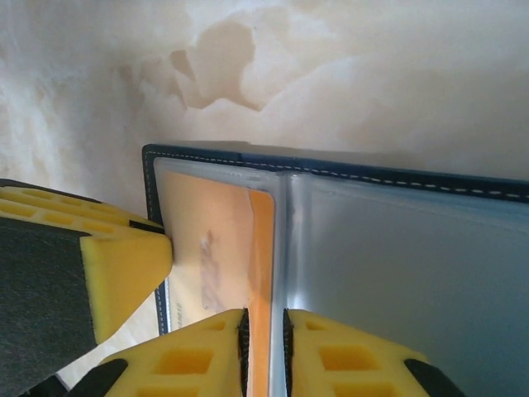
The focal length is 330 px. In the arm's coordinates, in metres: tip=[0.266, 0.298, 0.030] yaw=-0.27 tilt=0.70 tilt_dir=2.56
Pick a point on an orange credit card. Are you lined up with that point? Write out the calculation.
Orange credit card: pixel (224, 239)
Spot straight below the gripper: (279, 314)
Error right in the image ≈ -0.020 m
Error up in the image ≈ 0.020 m
Image right, in the arm's axes = (cos(yaw), sin(yaw)) = (cos(-0.27), sin(-0.27)) = (0.964, -0.267)
Image up, in the arm's axes = (-sin(yaw), cos(yaw)) = (0.267, 0.964)
Move = error right × image right + error up × image up = -0.020 × (0.964, -0.267) + 0.020 × (0.267, 0.964) = (-0.014, 0.025) m
Goal = tip + move = (0.266, 0.298) + (-0.014, 0.025) = (0.252, 0.323) m
Distance to move = √((-0.014)² + 0.025²) = 0.029 m
Lined up (within 0.02 m)? 0.029 ≥ 0.02, so no
